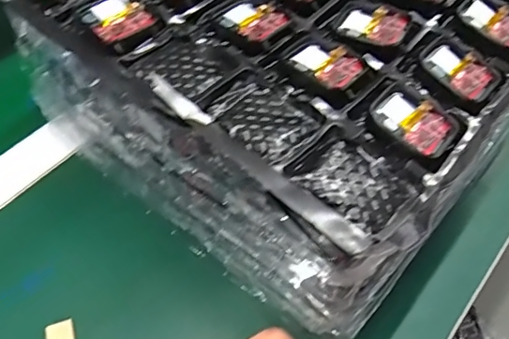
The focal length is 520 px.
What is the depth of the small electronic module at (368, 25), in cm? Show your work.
Opposite edges: (342, 16), (408, 33)
Actual size ~ 4.0 cm
Apparent size = sqrt((408 - 342)**2 + (33 - 16)**2) = 68 px
Depth = focal length * actual size / apparent size = 520 * 4.0 / 68 = 30.6 cm
